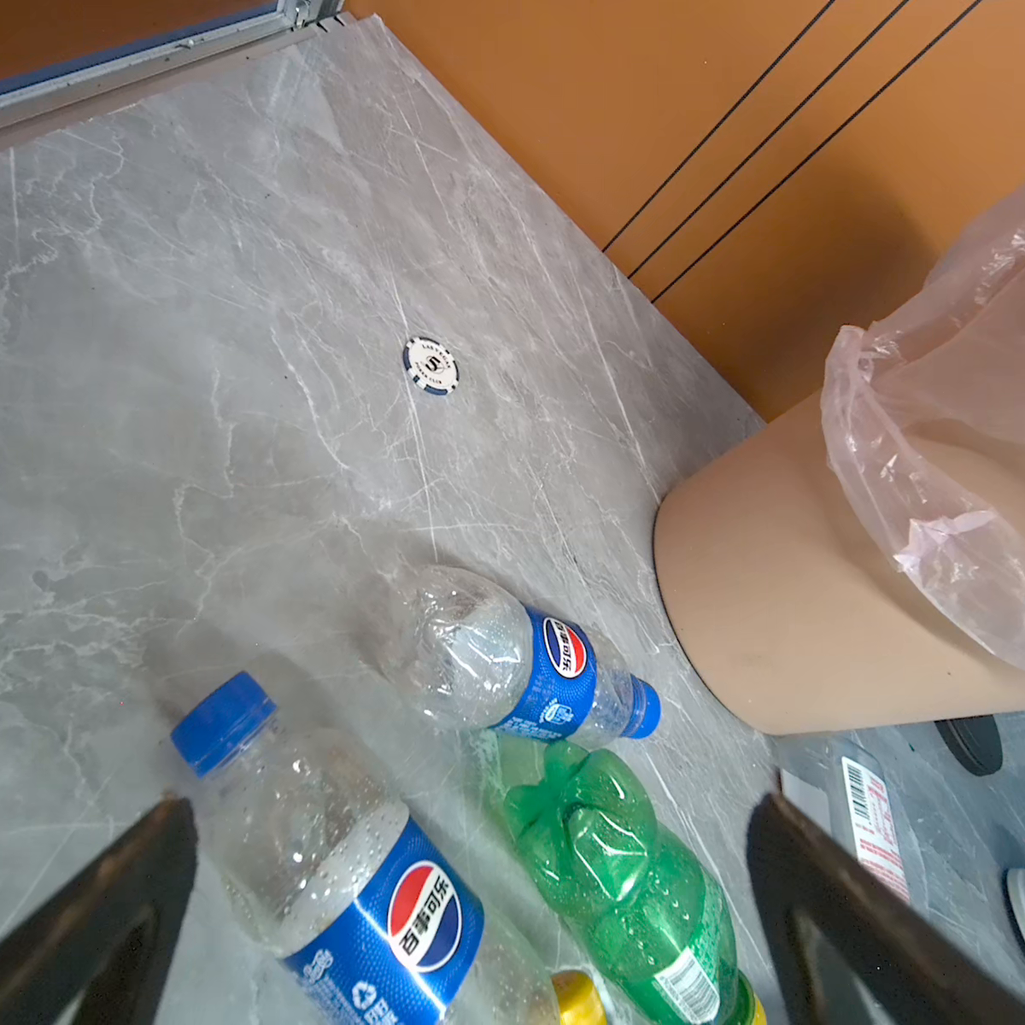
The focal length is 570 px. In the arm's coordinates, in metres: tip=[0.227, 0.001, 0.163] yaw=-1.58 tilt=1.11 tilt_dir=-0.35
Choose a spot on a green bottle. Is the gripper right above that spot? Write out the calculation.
Green bottle: pixel (615, 869)
Going straight down, the gripper lands at: (265, 853)
Gap right in the image ≈ 0.127 m
Gap up in the image ≈ -0.005 m
Image right, in the arm's axes = (cos(yaw), sin(yaw)) = (cos(-1.58), sin(-1.58)) = (-0.009, -1.000)
Image up, in the arm's axes = (-sin(yaw), cos(yaw)) = (1.000, -0.009)
Move = gap right * image right + gap up * image up = 0.127 * (-0.009, -1.000) + (-0.005) * (1.000, -0.009) = (-0.006, -0.127) m
New position = tip + move = (0.227, 0.001) + (-0.006, -0.127) = (0.221, -0.126) m
Length of the move = sqrt((-0.006)^2 + (-0.127)^2) = 0.127 m
Lined up (within 0.02 m)? 0.127 >= 0.02, so no
